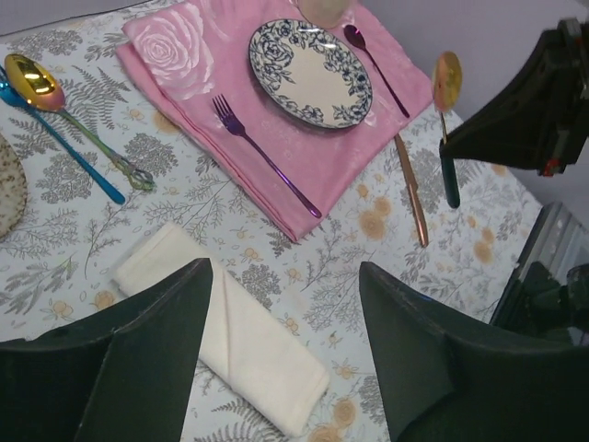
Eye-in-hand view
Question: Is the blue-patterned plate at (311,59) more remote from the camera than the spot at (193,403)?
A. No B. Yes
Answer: B. Yes

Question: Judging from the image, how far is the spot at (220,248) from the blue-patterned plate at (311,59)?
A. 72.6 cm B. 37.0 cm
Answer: B. 37.0 cm

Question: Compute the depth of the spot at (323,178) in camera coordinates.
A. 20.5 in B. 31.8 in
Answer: A. 20.5 in

